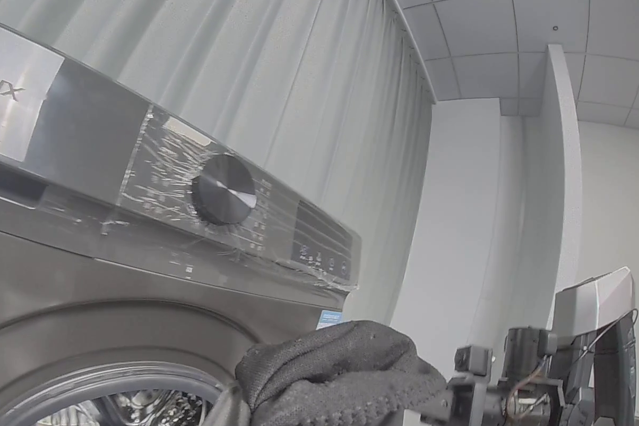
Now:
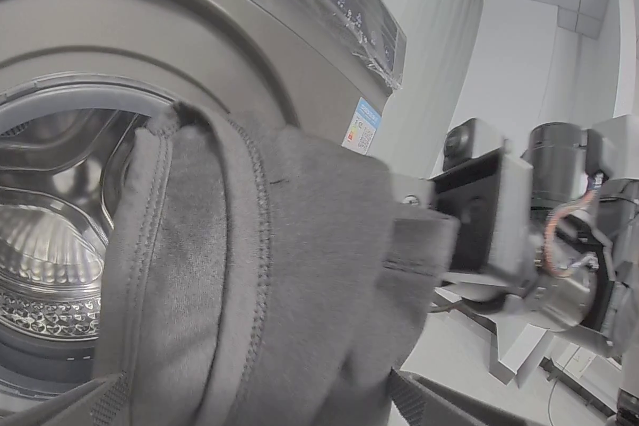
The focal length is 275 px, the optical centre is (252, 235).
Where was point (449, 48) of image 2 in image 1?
[406, 166]
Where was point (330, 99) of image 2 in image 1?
[296, 325]
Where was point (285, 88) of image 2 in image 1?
[258, 336]
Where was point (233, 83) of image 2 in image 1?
[218, 345]
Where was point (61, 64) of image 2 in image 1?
[87, 363]
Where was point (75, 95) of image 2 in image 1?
[101, 385]
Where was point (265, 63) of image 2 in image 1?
[242, 325]
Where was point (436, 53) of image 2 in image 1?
[395, 174]
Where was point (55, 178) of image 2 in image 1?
hidden
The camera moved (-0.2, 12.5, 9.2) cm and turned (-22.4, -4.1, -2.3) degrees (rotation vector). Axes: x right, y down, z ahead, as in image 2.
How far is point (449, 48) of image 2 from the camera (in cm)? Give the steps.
Same point in image 1: (406, 166)
Lens distortion: too large to triangulate
Depth by eye ~ 144.1 cm
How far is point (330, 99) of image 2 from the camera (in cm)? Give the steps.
Same point in image 1: (296, 325)
Lens distortion: too large to triangulate
Depth by eye ~ 26.8 cm
